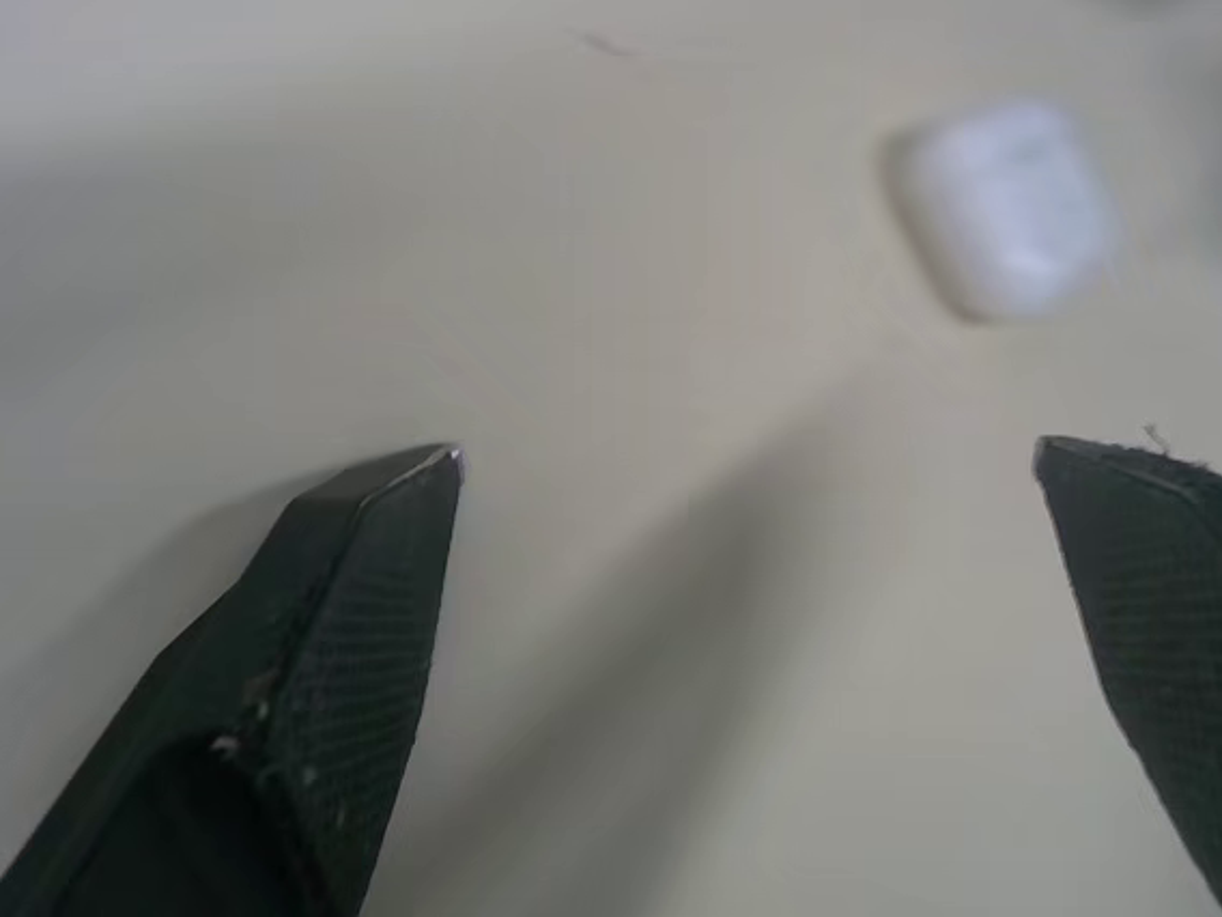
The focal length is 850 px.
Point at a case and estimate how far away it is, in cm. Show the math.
Pixel: (1005, 207)
Opposite edges: (960, 115), (1053, 312)
Size in pixels = sqrt((1053 - 960)^2 + (312 - 115)^2) = 218 px
Real size ≈ 4.7 cm
Distance = focal length * real size / size in pixels = 850 * 4.7 / 218 = 18.3 cm
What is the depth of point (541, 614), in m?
0.11
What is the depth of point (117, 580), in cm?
8.8
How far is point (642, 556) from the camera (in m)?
0.13
